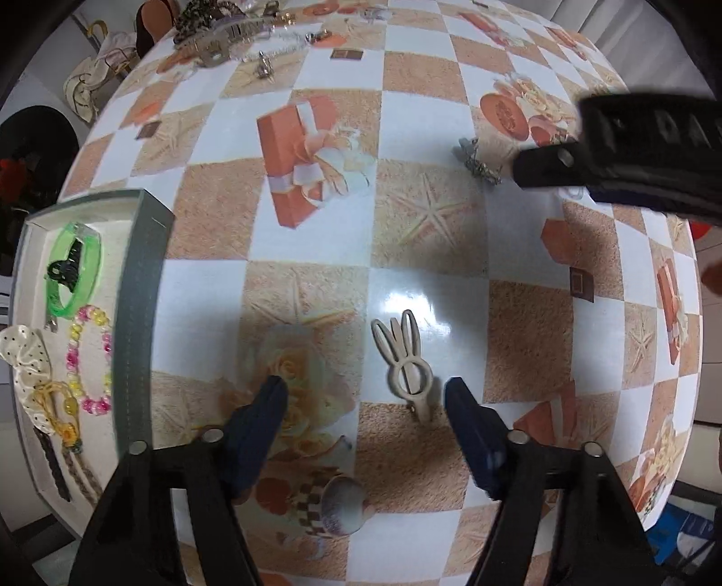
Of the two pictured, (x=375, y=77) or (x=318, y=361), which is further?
(x=375, y=77)

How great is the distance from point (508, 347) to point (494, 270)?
42 mm

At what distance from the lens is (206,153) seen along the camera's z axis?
0.466 feet

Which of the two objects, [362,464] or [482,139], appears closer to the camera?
[362,464]

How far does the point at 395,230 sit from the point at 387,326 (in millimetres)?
50

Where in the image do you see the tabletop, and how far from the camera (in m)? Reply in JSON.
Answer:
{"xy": [315, 216], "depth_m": 0.139}

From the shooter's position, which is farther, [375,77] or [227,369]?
[375,77]

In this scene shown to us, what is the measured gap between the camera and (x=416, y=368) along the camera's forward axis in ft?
0.432

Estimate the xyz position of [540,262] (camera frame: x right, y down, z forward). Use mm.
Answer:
(104, -27, 140)

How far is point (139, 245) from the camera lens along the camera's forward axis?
107mm

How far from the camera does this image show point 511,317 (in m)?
0.136

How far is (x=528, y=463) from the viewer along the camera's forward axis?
2.38 inches

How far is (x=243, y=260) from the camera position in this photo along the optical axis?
0.135 meters

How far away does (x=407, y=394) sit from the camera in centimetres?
13.0

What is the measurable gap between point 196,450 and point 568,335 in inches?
7.48

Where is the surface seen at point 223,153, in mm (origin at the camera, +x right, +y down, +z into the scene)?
(-90, -99, 142)

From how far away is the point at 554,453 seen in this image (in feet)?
0.214

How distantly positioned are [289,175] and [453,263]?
103mm
